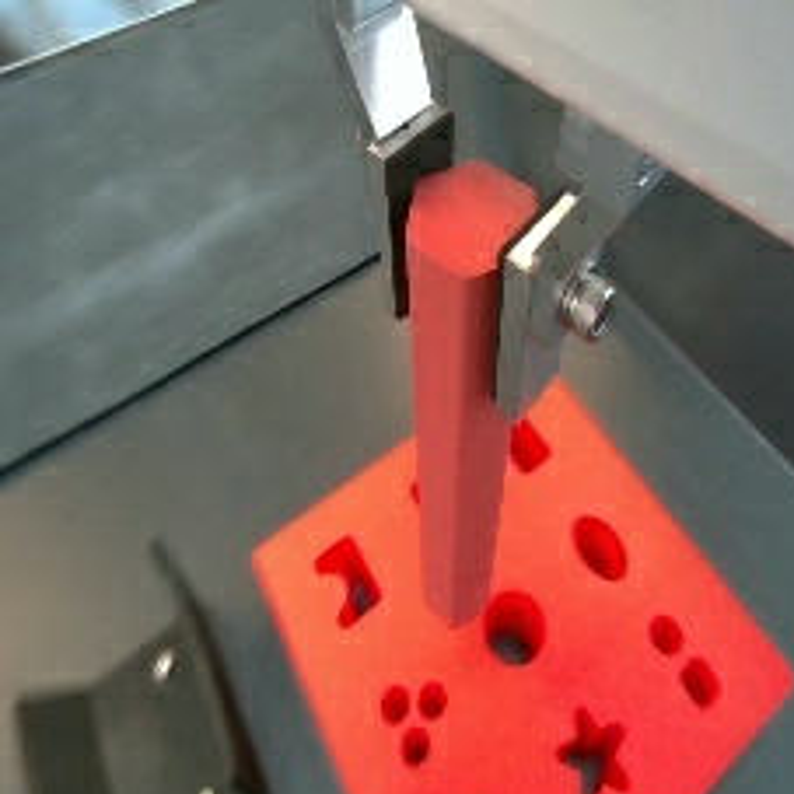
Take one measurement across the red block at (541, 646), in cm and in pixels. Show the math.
True span ≈ 22.9 cm
Opposite edges: (343, 785), (690, 543)
Span in pixels = √((690 − 343)² + (785 − 543)²) = 423 px
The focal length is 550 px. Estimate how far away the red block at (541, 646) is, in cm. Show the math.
Depth = focal length × true span / span in pixels = 550 × 22.9 / 423 = 29.8 cm
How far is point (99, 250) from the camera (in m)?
0.439
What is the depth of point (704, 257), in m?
0.418
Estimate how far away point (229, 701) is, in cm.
32.0
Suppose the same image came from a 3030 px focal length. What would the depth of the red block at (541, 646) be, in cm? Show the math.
Depth = focal length × true span / span in pixels = 3030 × 22.9 / 423 = 164.0 cm
